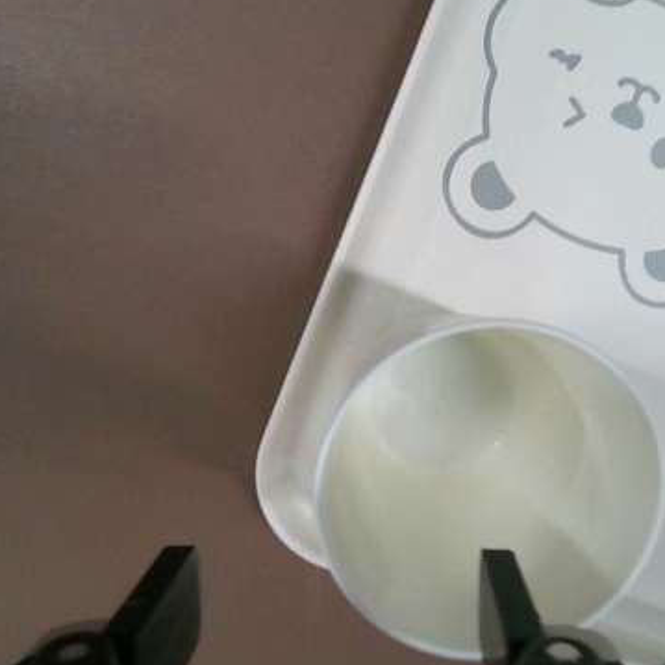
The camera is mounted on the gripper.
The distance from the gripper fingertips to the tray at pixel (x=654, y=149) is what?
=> 16.7 centimetres.
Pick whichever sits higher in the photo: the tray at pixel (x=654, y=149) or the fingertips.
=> The tray at pixel (x=654, y=149).
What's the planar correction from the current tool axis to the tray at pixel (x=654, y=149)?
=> 9.7 centimetres to the right and 11.5 centimetres up.
